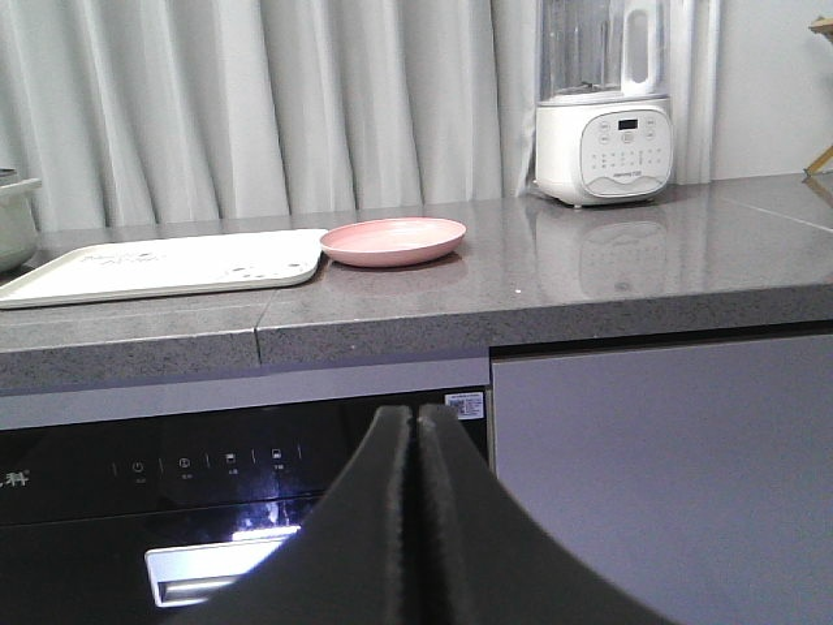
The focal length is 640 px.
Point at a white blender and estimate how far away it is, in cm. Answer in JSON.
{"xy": [603, 116], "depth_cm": 99.3}
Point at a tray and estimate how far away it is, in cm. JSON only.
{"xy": [163, 261], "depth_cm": 89.2}
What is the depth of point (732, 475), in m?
0.704
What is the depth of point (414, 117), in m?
1.199
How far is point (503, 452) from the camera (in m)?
0.686
